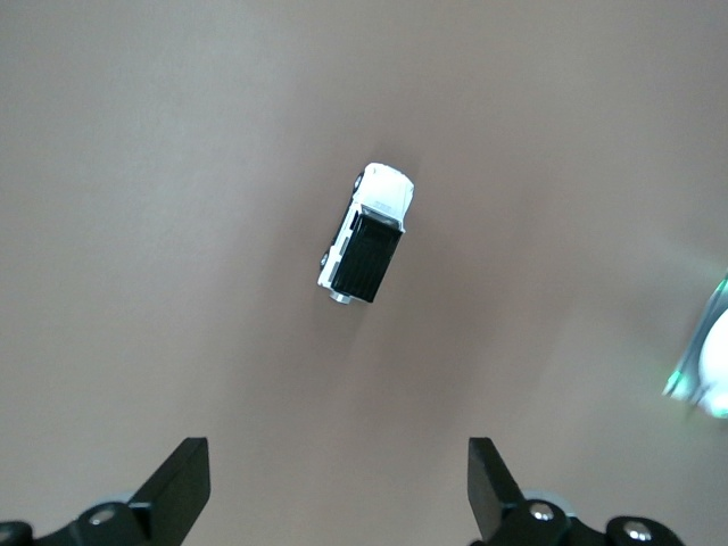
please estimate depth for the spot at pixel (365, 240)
Approx. 37.6 cm
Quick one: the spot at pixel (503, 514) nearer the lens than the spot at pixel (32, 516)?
Yes
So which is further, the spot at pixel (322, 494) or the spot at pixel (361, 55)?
The spot at pixel (322, 494)
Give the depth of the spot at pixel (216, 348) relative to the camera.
Approx. 42.1 cm
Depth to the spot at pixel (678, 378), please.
Approx. 57.0 cm
